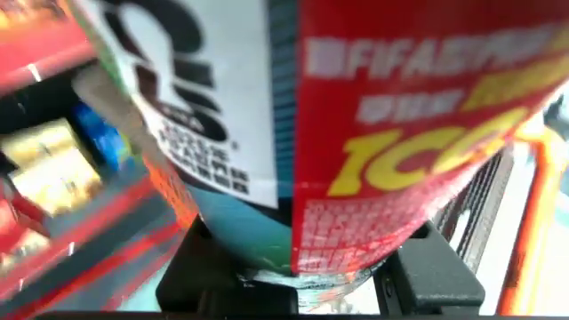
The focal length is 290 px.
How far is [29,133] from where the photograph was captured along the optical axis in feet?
1.66

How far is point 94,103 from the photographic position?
1.158 ft

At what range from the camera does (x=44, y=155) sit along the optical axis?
48.4 centimetres
